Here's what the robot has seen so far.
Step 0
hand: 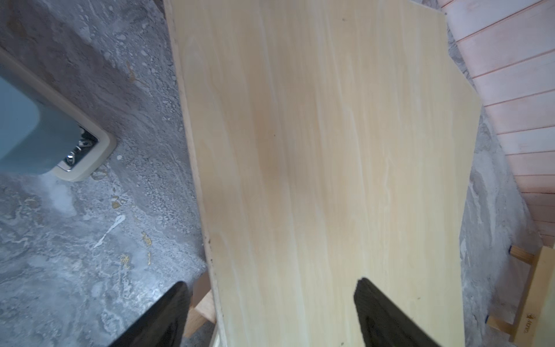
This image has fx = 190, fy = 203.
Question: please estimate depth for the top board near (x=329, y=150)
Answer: 6 in

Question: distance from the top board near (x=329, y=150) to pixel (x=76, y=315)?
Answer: 9 in

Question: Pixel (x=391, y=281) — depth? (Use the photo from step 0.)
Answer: 7 in

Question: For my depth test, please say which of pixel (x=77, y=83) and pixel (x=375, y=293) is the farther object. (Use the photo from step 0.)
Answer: pixel (x=77, y=83)

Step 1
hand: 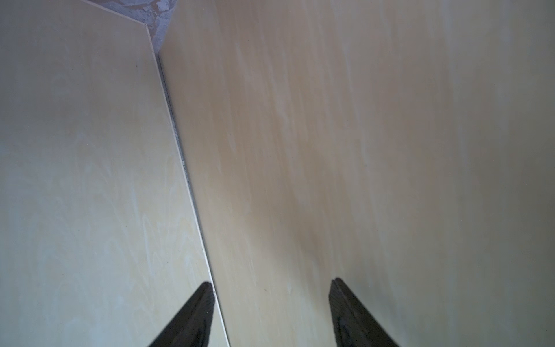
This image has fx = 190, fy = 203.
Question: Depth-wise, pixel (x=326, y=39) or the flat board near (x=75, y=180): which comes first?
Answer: pixel (x=326, y=39)

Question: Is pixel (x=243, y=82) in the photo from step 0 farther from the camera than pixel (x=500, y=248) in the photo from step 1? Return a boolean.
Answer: true

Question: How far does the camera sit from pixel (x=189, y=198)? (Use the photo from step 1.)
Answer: 11 in

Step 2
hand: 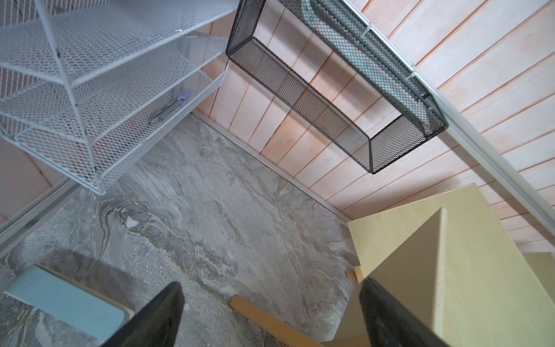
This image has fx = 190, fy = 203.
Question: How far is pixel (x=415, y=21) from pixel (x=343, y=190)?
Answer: 16 in

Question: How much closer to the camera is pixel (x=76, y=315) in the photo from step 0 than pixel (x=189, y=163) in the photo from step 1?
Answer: 5 in

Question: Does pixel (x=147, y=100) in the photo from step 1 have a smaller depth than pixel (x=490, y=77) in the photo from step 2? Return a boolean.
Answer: true

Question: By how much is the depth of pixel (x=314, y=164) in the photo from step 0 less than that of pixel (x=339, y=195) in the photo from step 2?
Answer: 20 in

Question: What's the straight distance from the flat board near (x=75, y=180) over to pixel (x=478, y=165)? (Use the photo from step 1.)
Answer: 12 in

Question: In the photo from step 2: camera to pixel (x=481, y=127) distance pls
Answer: 16 in

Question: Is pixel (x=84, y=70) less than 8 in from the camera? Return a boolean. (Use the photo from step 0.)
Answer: true

